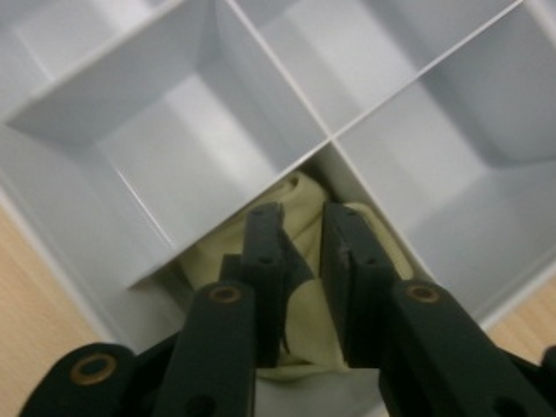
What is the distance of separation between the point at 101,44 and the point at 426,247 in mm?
174

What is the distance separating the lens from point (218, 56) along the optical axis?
0.164m

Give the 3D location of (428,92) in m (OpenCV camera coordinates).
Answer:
(0.071, -0.055, 0.181)

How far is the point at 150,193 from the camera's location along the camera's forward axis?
165 millimetres

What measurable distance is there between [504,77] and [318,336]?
13.0 cm

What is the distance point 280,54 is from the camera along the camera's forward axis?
0.173 meters

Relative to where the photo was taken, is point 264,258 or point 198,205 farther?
point 198,205

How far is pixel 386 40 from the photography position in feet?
0.587

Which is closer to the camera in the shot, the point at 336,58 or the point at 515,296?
the point at 515,296

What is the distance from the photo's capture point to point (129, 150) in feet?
0.540

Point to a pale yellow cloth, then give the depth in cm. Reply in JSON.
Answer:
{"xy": [301, 204], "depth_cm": 11.4}

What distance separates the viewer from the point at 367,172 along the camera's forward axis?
0.581ft

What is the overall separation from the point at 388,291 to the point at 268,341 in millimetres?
28

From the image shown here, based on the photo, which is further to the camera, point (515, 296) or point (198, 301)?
point (515, 296)

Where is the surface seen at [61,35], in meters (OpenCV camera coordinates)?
(-0.096, -0.077, 0.163)

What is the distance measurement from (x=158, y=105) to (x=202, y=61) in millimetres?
27

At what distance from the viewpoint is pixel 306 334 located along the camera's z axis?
3.91 inches

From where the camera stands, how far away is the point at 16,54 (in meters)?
0.157
